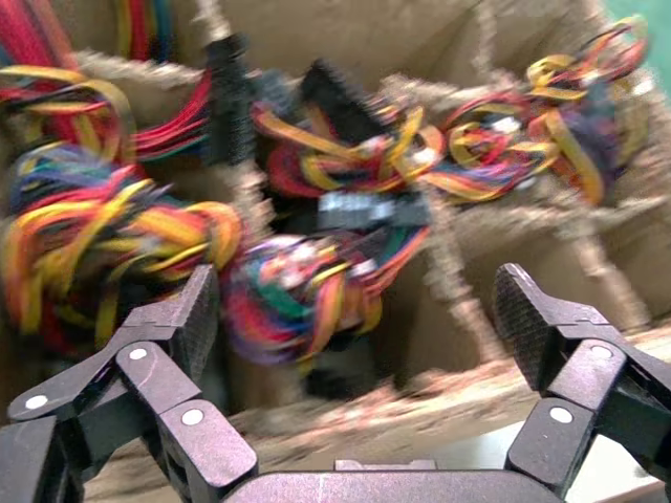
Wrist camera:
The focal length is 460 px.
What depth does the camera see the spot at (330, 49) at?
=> Estimated at 33.7 cm.
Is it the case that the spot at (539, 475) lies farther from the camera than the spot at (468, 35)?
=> no
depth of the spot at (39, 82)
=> 18.7 cm.
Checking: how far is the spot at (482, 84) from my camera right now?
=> 32.2 cm.
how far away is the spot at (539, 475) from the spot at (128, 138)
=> roughly 22.2 cm
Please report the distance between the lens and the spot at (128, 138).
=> Roughly 22.2 cm.
